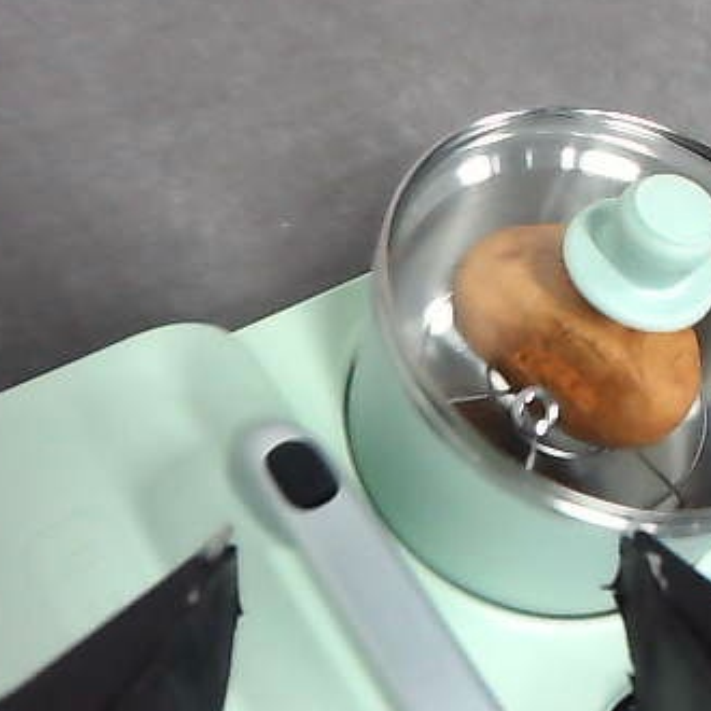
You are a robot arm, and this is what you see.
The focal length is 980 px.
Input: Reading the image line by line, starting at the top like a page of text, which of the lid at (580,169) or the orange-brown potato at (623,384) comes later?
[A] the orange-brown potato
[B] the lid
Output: A
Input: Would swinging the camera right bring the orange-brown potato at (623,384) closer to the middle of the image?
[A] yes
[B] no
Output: A
